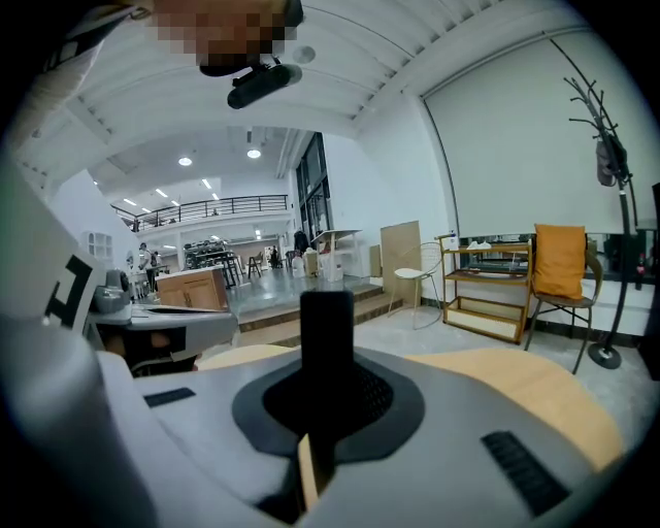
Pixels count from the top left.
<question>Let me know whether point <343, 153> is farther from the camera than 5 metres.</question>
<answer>no</answer>
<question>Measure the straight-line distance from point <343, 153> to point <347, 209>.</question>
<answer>1.12 metres</answer>
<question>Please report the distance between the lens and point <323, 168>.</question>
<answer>3.95 metres</answer>
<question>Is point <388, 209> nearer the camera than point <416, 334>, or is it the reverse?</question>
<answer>point <416, 334></answer>
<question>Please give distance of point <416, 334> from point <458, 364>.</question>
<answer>0.99 metres</answer>
